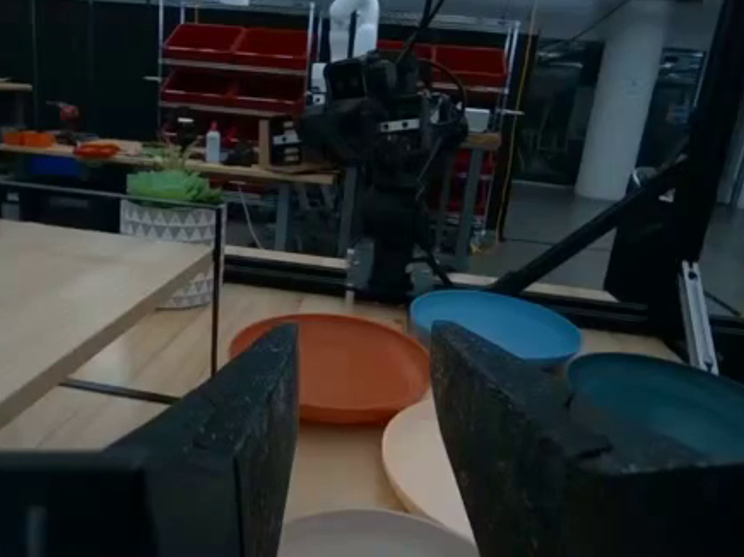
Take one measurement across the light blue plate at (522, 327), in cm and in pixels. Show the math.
Physical span ≈ 19.5 cm
Edge pixels: (411, 311), (580, 341)
Span in the image = √((580 − 411)² + (341 − 311)²) = 172 px
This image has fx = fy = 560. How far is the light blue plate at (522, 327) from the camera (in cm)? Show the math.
Depth = focal length × physical span ÷ span in the image = 560 × 19.5 ÷ 172 = 63.5 cm
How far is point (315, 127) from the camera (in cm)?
53.6
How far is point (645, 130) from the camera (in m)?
4.350
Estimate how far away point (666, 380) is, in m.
0.571
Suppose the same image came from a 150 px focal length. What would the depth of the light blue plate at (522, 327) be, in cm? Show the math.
Depth = focal length × physical span ÷ span in the image = 150 × 19.5 ÷ 172 = 17.0 cm
